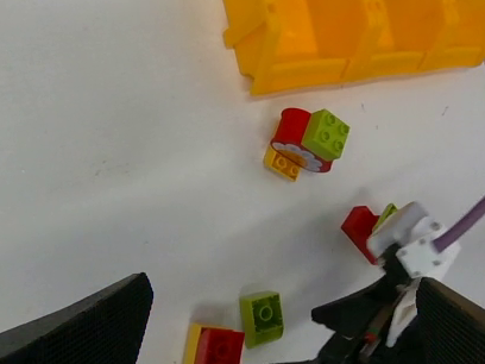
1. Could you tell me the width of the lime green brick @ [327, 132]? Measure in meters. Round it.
A gripper closing on the lime green brick @ [327, 132] needs an opening of about 0.03 m.
